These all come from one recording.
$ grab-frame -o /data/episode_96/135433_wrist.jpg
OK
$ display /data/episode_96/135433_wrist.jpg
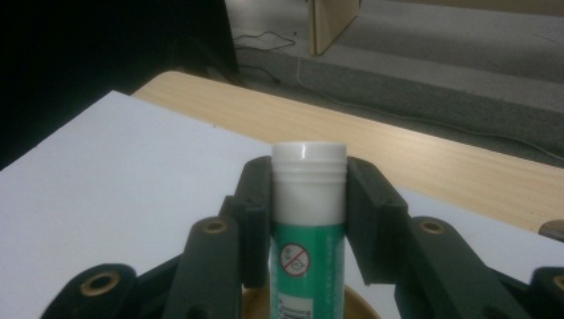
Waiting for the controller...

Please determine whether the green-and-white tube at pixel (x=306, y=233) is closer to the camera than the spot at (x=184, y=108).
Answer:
yes
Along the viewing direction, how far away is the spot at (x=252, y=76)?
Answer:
1.66 m
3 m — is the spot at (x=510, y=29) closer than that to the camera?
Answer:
yes
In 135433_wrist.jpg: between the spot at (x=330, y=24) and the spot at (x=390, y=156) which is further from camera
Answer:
the spot at (x=330, y=24)
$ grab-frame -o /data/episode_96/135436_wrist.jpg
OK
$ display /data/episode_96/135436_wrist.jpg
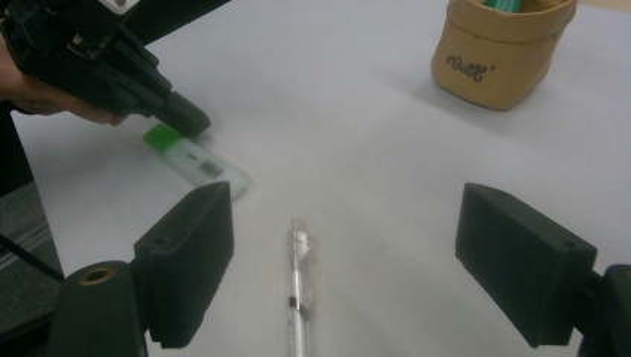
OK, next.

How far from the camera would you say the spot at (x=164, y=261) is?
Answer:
0.06 m
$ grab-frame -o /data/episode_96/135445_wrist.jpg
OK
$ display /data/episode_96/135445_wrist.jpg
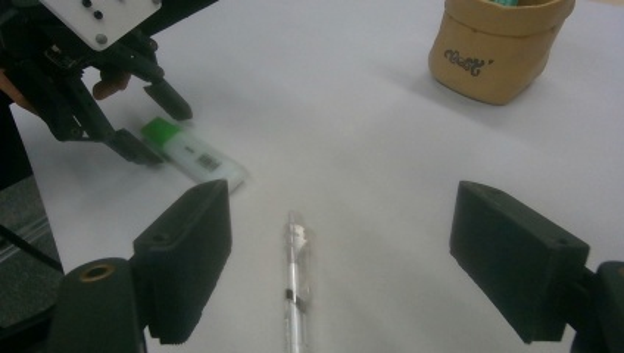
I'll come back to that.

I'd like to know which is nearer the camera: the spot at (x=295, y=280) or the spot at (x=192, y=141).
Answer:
the spot at (x=295, y=280)
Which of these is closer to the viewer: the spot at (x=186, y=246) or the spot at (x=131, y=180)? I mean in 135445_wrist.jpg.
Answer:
the spot at (x=186, y=246)
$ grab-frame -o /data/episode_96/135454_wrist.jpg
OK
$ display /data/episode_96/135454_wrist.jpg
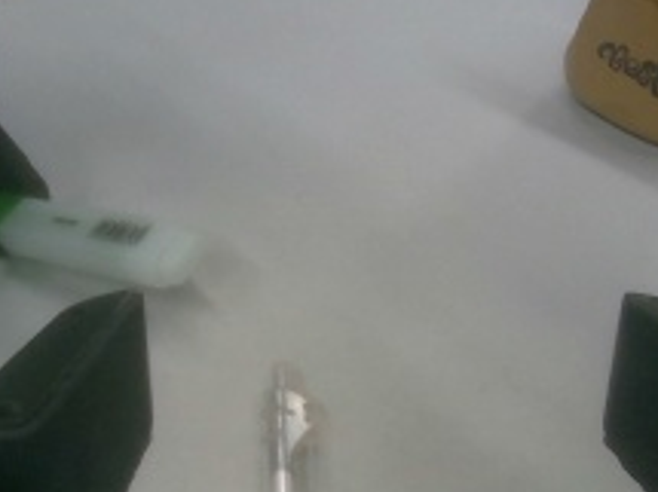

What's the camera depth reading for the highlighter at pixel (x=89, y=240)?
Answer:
0.23 m
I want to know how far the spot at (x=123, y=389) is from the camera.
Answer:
0.09 m
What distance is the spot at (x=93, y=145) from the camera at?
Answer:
0.32 m
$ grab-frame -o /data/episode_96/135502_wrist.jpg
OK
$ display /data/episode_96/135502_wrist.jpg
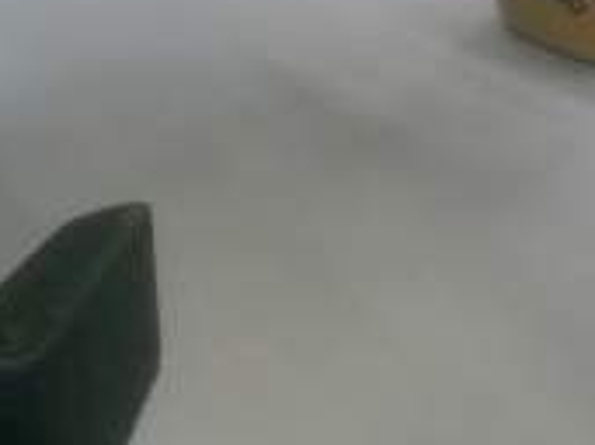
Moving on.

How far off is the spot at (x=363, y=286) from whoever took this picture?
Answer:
0.24 m
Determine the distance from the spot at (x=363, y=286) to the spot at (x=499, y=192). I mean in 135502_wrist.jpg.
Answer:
0.06 m
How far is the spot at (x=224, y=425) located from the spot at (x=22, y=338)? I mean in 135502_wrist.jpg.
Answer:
0.15 m
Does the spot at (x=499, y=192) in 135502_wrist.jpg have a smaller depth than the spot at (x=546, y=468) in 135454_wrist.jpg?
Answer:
no
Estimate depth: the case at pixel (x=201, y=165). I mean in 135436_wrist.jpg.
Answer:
0.27 m
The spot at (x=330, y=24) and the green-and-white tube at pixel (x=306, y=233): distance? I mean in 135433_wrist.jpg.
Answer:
1.81 m
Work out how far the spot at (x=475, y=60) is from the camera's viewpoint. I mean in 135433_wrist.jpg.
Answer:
1.51 m
